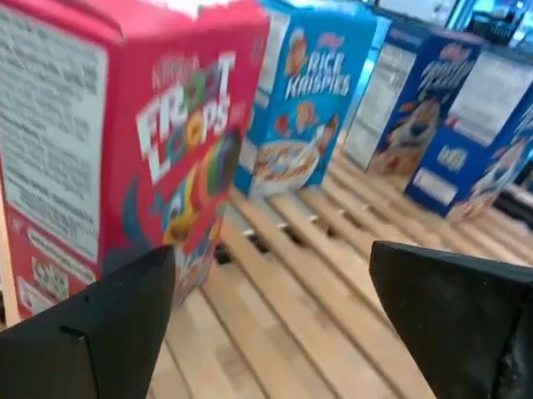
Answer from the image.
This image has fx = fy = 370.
(1) If the gripper wants to steer clear of the blue cardboard cereal box @ (429, 54), which way should it move laterally?
(A) left
(B) right
Solution: A
(2) Compared with the blue cardboard cereal box @ (429, 54), is the red cereal box @ (123, 64) further right or left in the photo?
(A) left
(B) right
Solution: A
(3) depth check: moving the blue cardboard cereal box @ (429, 54) to the red cereal box @ (123, 64), does it go closer to the camera or farther from it?
(A) farther
(B) closer
Solution: B
